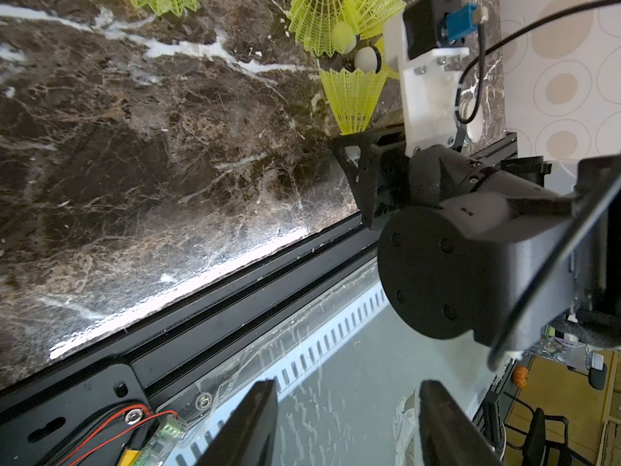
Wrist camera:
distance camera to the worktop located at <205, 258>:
9.6 in
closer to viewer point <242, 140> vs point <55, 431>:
point <55, 431>
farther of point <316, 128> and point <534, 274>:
point <316, 128>
